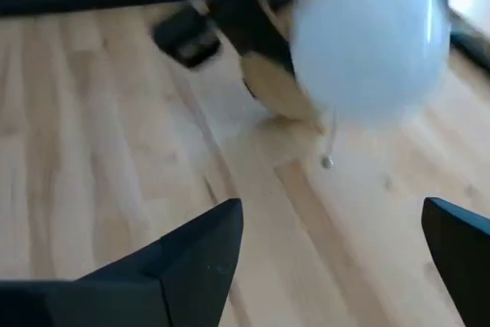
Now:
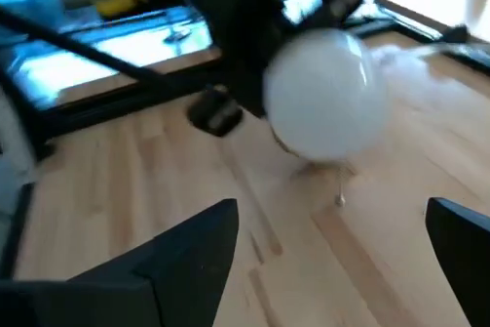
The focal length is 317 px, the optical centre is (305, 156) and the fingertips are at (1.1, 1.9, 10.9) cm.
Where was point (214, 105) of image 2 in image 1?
[190, 29]
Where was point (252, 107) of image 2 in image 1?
[237, 39]
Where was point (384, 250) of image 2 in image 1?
[348, 215]
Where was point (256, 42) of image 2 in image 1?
out of view
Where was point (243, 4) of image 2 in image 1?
out of view
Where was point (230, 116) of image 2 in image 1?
[205, 45]
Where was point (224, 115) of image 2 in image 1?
[199, 43]
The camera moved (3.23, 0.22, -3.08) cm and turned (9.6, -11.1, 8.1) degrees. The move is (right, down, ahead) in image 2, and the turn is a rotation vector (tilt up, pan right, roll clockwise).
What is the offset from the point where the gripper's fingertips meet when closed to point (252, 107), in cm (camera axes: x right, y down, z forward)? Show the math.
Same point in image 1: (237, 39)
Lens distortion: small
Corrected for the turn = (237, 39) rotated by (-9.6, 11.1, -8.1) degrees = (290, 104)
Shift in x = 290 - 252 = 38 px
Pixels from centre = 290 - 305 = -15 px
Depth = (focal length * move right - pixels from centre * move ahead) / shift = (317 * 3.23 - (-15) * (-3.08)) / 38 = (1023.91 - 46.2) / 38 = 977.71 / 38 = 25.7 cm
Right of the camera = (x - centre x) * depth / focal length = (252 - 305) * 25.7 / 317 = -4.3 cm
Down from the camera = (y - centre y) * depth / focal length = (107 - 156) * 25.7 / 317 = -4.0 cm
Offset = (right, down, depth) - fingertips = (-4.3, -4.0, 25.7) - (1.1, 1.9, 10.9) = (-5.4, -5.9, 14.8) cm
Between the fingers? no
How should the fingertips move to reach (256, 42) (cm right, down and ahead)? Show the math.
Same point in image 1: out of view, so can't triangulate
Depth ~ 25.2 cm
Right of the camera = (x - centre x) * depth / focal length = (256 - 305) * 25.2 / 317 = -3.9 cm
Down from the camera = (y - centre y) * depth / focal length = (42 - 156) * 25.2 / 317 = -9.1 cm
Offset = (right, down, depth) - fingertips = (-3.9, -9.1, 25.2) - (1.1, 1.9, 10.9) = (-5.0, -11.0, 14.3) cm
Between the fingers? no
